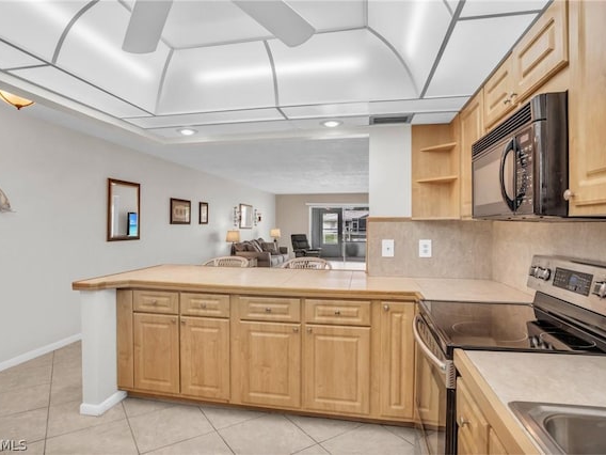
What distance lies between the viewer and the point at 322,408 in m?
2.19

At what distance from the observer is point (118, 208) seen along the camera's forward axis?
432 centimetres

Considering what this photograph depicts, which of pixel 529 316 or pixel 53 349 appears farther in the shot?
pixel 53 349

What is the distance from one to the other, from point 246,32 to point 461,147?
5.18ft

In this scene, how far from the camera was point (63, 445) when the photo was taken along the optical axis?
193 cm

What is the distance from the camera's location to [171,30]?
2017mm

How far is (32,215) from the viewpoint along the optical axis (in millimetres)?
3247

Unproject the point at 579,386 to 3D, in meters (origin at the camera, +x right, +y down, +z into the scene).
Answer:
(0.74, 0.42, 0.94)

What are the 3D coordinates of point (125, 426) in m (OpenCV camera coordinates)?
(-1.13, 1.26, 2.14)

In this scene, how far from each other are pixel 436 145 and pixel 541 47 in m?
1.37

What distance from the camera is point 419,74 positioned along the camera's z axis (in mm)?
1963

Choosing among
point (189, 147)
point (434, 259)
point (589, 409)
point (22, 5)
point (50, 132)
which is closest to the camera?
point (589, 409)

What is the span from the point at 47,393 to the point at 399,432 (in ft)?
8.44

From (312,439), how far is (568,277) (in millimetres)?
1613

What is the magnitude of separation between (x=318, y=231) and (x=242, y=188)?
3.86 m

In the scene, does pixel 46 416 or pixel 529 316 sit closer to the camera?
pixel 529 316

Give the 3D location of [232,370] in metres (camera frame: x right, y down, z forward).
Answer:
(-0.48, 0.95, 2.27)

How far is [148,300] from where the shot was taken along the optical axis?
2.37m

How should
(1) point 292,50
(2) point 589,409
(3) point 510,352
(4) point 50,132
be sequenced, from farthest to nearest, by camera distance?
(4) point 50,132
(1) point 292,50
(3) point 510,352
(2) point 589,409

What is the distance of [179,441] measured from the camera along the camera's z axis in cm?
201

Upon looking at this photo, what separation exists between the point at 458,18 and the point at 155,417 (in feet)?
9.16

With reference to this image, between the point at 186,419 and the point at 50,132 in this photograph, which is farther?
the point at 50,132

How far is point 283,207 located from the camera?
38.8 ft
